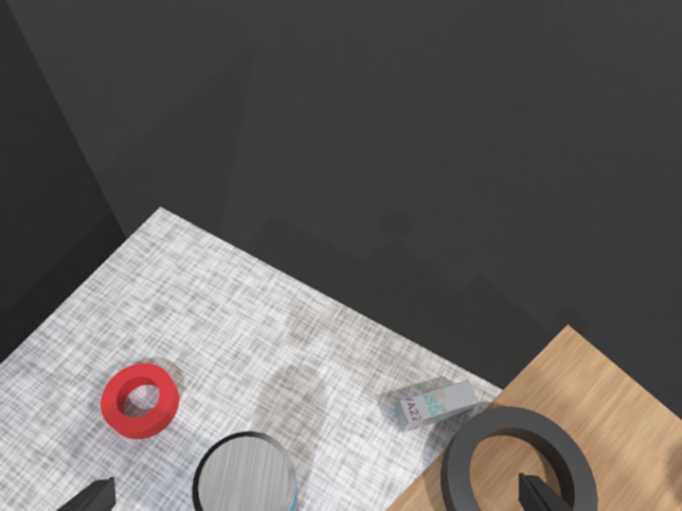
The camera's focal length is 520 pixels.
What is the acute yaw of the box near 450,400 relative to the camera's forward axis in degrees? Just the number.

68

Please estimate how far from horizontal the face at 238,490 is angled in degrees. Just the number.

0

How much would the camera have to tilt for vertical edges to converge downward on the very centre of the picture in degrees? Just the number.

34

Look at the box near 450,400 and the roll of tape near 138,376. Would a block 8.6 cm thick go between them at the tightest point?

yep

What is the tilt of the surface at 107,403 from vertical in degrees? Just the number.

90

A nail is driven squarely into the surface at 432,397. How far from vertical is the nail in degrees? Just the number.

0

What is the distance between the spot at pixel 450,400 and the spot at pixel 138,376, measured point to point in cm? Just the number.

24.5

